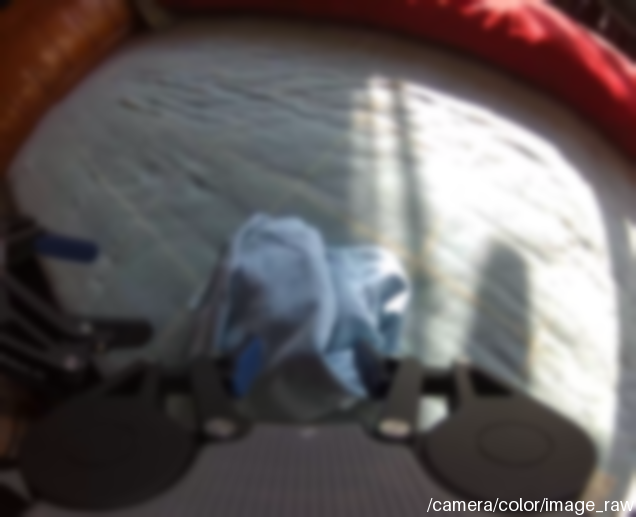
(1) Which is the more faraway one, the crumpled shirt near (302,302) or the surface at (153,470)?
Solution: crumpled shirt near (302,302)
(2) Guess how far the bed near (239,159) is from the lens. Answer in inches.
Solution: 14.1
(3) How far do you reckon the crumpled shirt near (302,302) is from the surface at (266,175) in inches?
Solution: 7.8
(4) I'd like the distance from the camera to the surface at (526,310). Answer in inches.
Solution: 9.4
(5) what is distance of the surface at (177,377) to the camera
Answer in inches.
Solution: 3.3
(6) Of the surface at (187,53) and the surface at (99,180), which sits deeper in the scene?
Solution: surface at (187,53)
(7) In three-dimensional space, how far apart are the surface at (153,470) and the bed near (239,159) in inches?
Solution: 14.7
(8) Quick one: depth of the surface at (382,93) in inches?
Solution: 15.0
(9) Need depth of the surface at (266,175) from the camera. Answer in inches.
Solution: 13.4
